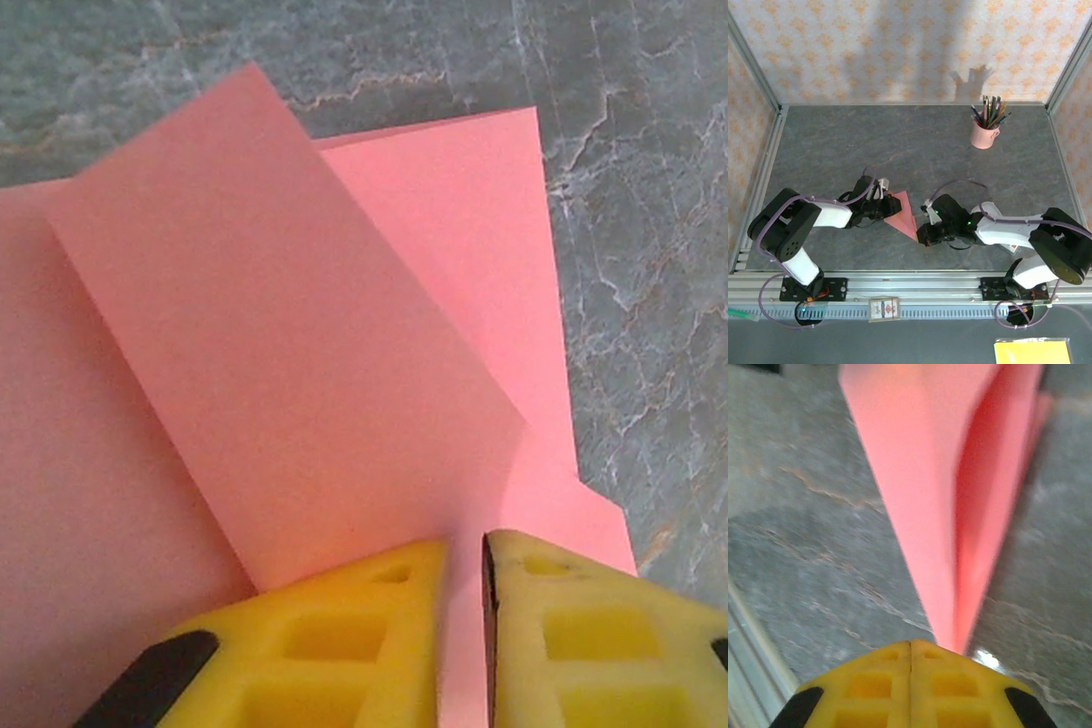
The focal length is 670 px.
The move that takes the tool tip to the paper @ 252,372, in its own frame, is 2.2 centimeters left, 3.6 centimeters up and 0.8 centimeters back.
